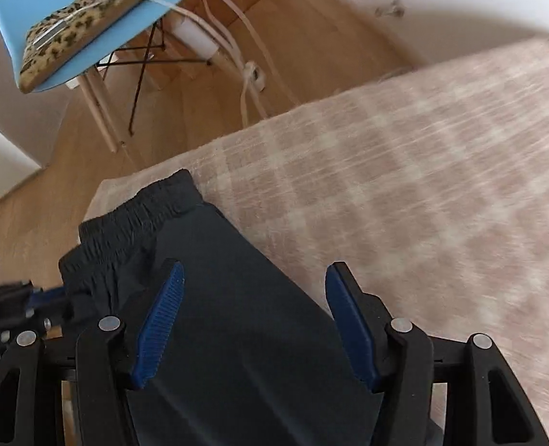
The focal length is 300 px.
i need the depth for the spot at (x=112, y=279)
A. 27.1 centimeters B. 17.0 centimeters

B

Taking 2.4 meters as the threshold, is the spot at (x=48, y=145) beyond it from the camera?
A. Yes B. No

B

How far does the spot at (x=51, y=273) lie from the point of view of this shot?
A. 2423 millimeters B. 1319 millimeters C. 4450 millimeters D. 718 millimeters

D

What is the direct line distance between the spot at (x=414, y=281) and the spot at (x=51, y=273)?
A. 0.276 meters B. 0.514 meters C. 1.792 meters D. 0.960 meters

D

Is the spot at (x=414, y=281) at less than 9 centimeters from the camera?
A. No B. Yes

A

